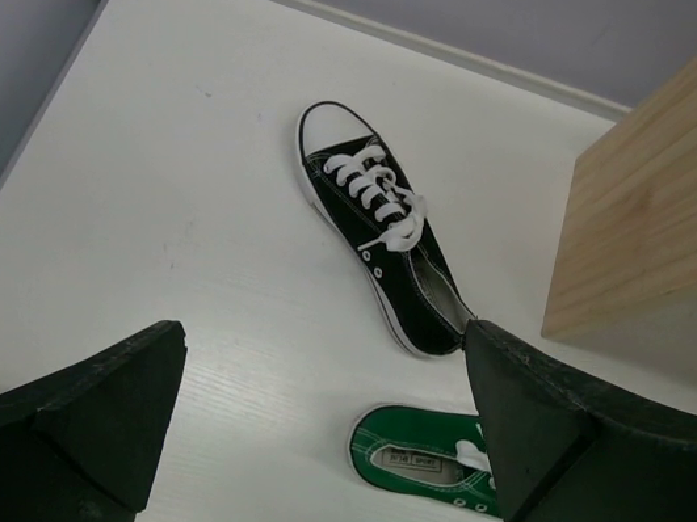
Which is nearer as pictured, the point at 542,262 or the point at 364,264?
the point at 364,264

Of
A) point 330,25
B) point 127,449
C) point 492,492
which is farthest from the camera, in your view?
point 330,25

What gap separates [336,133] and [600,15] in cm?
27.5

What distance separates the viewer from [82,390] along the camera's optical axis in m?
0.092

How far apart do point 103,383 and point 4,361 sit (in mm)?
375

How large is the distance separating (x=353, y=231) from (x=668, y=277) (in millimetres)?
227

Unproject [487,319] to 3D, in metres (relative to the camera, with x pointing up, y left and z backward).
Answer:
(-0.053, -0.126, -0.467)

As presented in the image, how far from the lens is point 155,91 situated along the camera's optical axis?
49.0 cm

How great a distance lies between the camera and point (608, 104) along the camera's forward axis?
56.9 cm

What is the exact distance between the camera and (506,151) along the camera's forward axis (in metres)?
0.527

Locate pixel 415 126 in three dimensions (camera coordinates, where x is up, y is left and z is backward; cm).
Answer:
(13.5, -6.7, -51.9)

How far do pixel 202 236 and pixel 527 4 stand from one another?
376 mm

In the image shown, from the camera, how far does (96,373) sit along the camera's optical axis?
0.329 ft

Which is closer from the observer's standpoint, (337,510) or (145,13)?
(337,510)

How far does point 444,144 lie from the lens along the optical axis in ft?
1.698

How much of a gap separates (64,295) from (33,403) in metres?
0.378

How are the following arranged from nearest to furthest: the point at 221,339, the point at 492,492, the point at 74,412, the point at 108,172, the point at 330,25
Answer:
the point at 74,412 → the point at 492,492 → the point at 221,339 → the point at 108,172 → the point at 330,25

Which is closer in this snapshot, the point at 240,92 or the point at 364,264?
the point at 364,264

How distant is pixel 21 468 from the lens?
74 mm

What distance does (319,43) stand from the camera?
1.753ft

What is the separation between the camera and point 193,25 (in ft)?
1.703

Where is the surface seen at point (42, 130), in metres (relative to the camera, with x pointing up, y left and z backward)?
(0.118, 0.276, -0.460)

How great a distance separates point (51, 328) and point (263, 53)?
1.069ft
